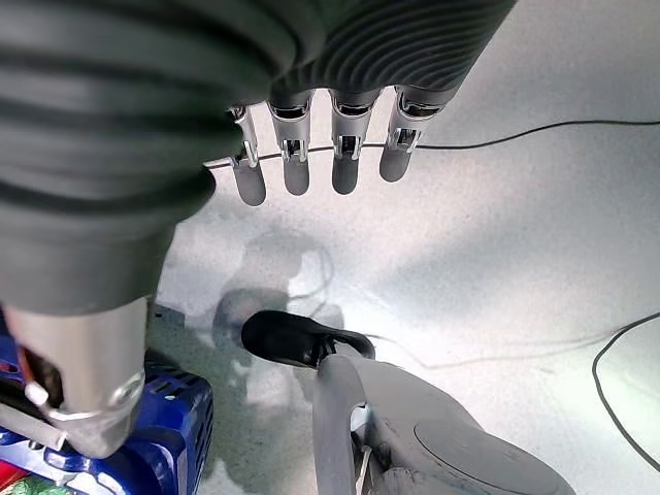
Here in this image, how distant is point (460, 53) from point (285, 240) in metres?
0.440

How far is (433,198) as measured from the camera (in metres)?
0.518

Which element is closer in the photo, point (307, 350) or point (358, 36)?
point (358, 36)

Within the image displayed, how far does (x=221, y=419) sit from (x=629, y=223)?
2.349 feet

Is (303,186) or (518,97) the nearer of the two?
(303,186)

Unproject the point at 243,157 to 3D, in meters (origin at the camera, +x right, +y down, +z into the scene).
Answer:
(-0.037, -0.056, 0.171)

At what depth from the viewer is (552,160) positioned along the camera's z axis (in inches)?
21.00

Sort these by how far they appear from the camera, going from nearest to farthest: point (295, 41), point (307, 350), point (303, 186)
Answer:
point (295, 41) < point (303, 186) < point (307, 350)

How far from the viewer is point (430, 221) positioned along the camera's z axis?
20.31 inches

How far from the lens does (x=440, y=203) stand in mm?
518

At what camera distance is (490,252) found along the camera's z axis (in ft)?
1.692

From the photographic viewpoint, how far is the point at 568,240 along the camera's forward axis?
0.524m

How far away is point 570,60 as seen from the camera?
1.791ft

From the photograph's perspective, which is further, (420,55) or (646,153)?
(646,153)

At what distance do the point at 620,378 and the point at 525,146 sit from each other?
400 millimetres

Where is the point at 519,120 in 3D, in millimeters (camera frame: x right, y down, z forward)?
(332, -235, 533)

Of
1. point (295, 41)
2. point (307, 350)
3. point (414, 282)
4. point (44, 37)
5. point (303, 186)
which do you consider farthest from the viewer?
point (414, 282)

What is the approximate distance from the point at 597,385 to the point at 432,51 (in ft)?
2.134

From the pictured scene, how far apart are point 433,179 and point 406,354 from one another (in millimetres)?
277

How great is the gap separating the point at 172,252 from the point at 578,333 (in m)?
0.640

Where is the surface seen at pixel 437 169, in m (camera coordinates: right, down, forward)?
(0.196, -0.151, 0.520)

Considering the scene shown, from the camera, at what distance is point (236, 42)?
47 millimetres

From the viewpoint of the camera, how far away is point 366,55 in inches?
2.84
